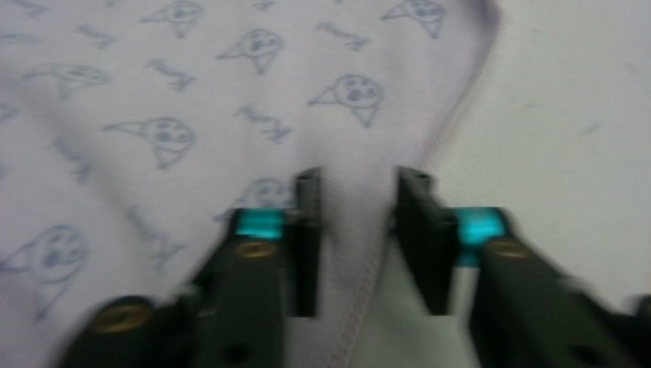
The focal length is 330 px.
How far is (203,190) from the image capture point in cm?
10.6

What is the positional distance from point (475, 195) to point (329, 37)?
0.095m

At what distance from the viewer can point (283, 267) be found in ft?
0.224

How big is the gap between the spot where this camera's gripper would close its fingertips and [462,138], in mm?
52

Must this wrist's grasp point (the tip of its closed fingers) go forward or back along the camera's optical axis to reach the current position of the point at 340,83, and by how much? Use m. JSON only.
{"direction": "forward", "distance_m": 0.019}

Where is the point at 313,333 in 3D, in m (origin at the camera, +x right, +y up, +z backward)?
(-0.003, -0.038, -0.085)

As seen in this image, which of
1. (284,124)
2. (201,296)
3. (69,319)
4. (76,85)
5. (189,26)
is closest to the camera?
(201,296)

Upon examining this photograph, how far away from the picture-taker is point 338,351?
0.313ft

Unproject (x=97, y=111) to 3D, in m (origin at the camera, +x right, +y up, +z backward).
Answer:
(-0.091, 0.029, -0.132)

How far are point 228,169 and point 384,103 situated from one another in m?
0.068

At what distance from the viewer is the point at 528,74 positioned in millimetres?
141

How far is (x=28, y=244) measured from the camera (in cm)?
9.9

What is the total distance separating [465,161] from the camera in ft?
0.401

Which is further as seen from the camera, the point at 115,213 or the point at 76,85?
the point at 76,85

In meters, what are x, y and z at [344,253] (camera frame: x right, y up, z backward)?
(0.005, -0.019, -0.092)

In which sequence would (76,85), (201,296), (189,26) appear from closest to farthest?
(201,296) < (76,85) < (189,26)

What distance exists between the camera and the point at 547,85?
0.454 feet

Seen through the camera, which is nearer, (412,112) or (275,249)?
(275,249)

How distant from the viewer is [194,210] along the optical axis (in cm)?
10.1

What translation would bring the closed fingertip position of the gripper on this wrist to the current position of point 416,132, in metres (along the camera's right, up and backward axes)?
(0.027, 0.026, -0.017)

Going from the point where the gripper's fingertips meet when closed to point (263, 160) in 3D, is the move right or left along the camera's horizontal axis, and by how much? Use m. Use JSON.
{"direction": "left", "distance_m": 0.029}

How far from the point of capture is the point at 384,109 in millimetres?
135

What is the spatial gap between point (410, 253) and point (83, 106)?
0.453 ft

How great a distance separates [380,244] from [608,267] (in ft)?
0.244

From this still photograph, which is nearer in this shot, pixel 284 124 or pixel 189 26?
pixel 284 124

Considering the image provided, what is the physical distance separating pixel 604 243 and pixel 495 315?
0.077 meters

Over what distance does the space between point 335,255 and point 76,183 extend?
89 millimetres
